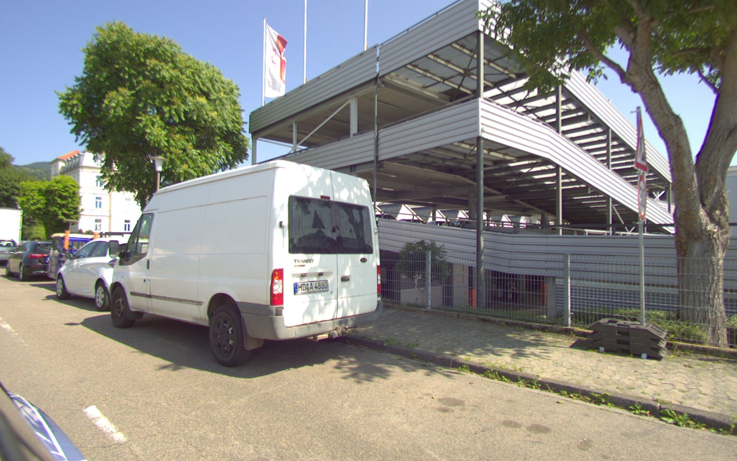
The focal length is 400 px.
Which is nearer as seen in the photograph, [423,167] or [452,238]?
[452,238]

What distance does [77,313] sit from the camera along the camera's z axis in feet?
26.3

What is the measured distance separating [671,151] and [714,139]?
6.11ft

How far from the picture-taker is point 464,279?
7059mm

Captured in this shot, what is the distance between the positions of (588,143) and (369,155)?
489 inches

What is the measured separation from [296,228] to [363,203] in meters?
1.26

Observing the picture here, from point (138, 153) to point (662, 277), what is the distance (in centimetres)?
2099

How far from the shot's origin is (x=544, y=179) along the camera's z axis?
16927mm

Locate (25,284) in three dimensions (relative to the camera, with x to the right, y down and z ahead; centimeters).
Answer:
(-1167, 178, 1343)

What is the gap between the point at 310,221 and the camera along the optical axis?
4.53 meters

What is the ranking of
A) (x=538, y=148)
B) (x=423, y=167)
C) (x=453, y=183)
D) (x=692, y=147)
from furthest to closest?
(x=453, y=183)
(x=423, y=167)
(x=538, y=148)
(x=692, y=147)

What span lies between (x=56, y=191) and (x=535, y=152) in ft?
99.0

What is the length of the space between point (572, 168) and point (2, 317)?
17021 mm

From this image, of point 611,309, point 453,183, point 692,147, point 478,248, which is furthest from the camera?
point 453,183

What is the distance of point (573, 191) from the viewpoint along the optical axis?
1714 cm

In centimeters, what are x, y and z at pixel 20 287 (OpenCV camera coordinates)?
(-1113, 176, 1263)

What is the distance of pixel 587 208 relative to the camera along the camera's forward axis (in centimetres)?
2128

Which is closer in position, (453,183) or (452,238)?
(452,238)

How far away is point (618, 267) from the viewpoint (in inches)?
379

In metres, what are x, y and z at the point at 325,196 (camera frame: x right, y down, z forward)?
(-0.52, -0.40, 4.79)

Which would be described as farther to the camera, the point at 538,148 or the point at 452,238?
the point at 538,148

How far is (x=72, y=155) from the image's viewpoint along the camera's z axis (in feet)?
253

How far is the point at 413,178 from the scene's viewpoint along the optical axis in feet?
62.1
